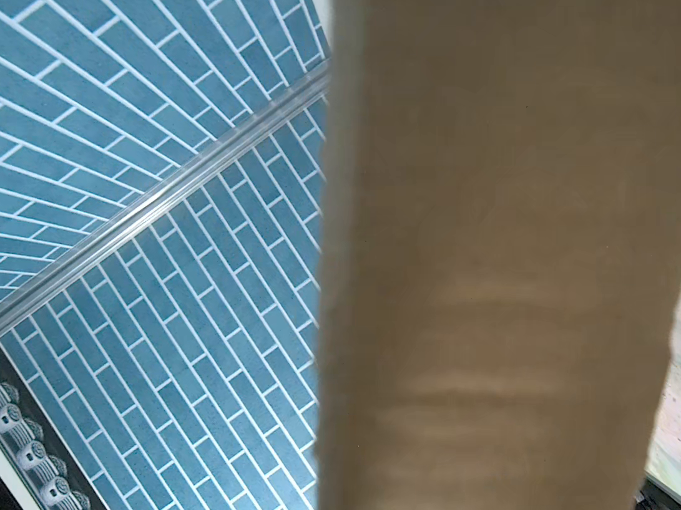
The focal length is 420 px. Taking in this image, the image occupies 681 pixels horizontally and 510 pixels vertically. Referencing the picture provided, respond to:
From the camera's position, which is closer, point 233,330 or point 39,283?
point 233,330

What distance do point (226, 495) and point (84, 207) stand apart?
553mm

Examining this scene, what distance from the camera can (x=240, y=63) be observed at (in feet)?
2.490

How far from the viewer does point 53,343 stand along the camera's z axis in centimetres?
95.0

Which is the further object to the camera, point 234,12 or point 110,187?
point 110,187

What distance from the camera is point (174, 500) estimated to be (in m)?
0.864

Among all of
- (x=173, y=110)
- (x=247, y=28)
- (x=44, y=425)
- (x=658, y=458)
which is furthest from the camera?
(x=44, y=425)

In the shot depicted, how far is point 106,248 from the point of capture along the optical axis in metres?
0.933

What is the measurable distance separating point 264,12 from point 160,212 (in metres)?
0.410

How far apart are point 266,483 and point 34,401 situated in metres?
0.486

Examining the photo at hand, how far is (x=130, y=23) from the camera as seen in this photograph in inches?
24.04

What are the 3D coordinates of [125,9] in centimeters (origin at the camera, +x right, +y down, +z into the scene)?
(-23.5, -25.8, 59.1)

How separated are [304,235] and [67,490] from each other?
0.666m

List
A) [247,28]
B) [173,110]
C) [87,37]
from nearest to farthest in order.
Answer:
1. [87,37]
2. [247,28]
3. [173,110]

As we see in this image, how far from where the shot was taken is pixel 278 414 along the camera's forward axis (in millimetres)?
834

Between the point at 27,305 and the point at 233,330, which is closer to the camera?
the point at 233,330

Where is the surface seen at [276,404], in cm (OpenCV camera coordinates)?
(-12.0, 27.6, 83.8)

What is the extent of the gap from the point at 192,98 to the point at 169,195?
8.50 inches

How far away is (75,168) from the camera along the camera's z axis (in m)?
0.761

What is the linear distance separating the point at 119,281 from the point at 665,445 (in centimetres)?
94.8

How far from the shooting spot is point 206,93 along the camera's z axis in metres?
0.776

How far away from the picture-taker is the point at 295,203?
87.9 centimetres

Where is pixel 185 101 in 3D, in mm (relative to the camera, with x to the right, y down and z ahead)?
(-231, -218, 768)
